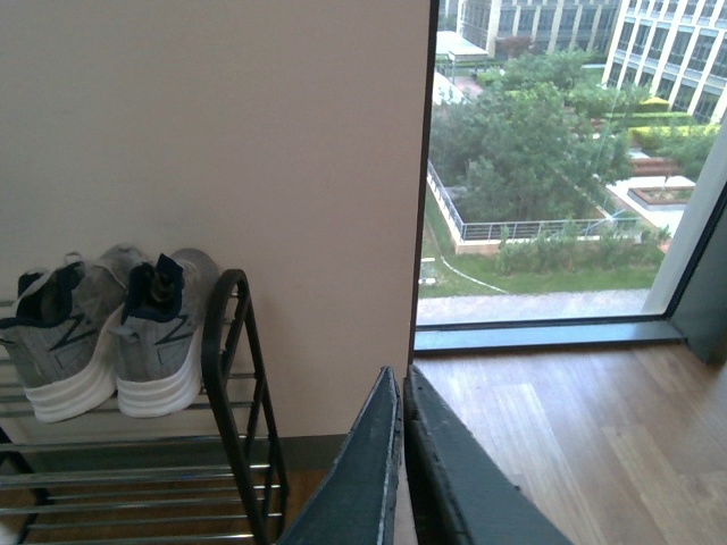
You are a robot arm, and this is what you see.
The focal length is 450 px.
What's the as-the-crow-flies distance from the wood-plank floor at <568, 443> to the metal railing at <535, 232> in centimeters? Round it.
Around 50cm.
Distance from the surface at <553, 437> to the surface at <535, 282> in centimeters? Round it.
Around 40cm.
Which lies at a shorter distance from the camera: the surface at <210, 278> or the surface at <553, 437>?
The surface at <210, 278>.
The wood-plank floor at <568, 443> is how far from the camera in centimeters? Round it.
Around 104cm.
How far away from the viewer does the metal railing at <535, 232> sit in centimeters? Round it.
Around 111cm.
